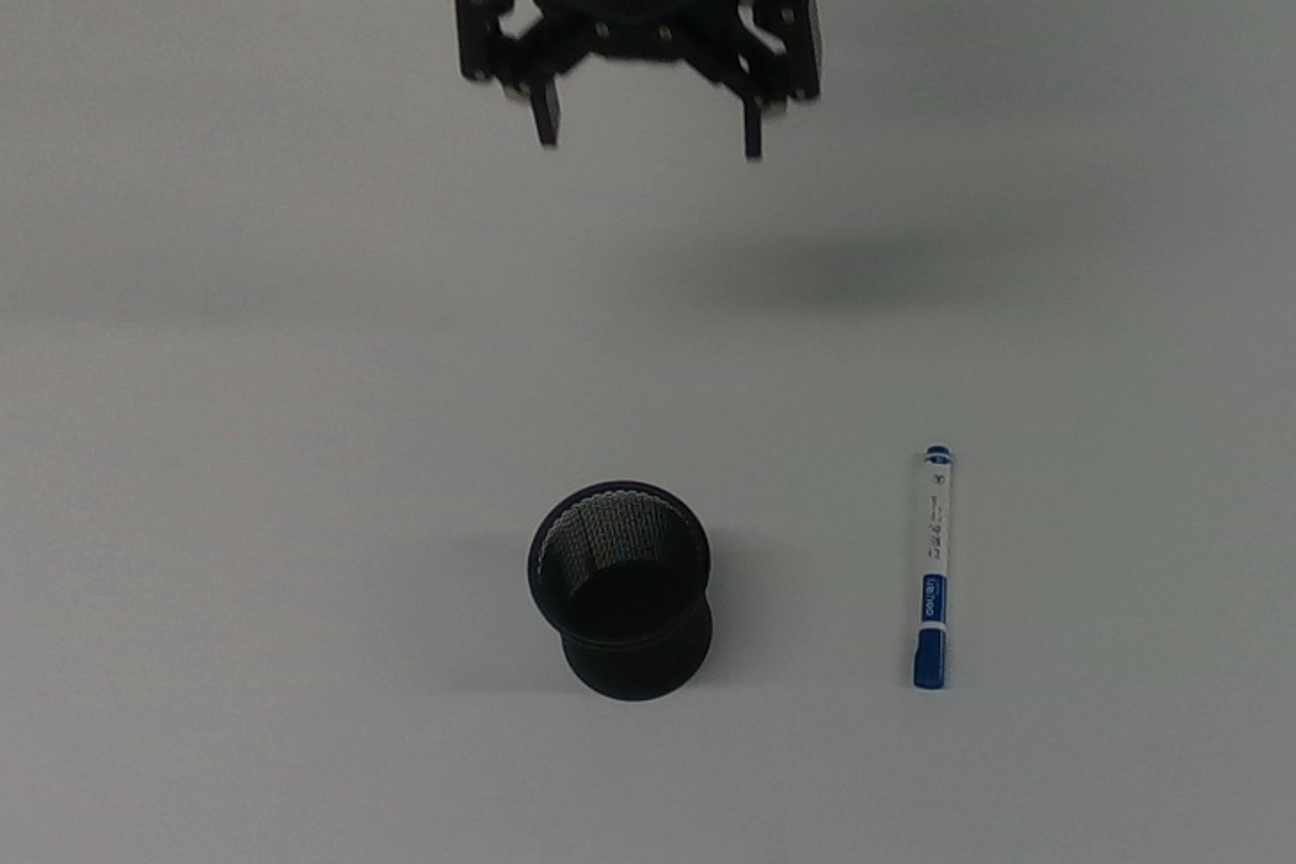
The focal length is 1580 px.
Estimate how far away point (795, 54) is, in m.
0.654
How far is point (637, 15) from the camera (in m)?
0.603
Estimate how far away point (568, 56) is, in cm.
65.4
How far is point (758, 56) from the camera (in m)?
0.685
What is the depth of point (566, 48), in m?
0.649
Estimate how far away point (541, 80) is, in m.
0.675
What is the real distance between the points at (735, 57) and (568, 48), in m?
0.069
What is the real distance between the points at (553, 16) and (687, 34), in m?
0.054
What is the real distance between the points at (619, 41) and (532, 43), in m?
0.052
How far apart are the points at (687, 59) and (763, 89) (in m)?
0.040
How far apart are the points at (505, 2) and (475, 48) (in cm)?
2.6
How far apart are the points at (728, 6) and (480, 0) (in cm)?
9.9
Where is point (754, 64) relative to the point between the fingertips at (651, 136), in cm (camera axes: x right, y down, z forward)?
5.0, -2.2, -4.0
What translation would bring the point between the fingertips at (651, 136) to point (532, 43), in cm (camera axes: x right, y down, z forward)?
-4.6, -3.1, -4.2
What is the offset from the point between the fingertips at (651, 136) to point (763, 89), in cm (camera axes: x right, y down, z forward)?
5.4, -0.9, -4.8
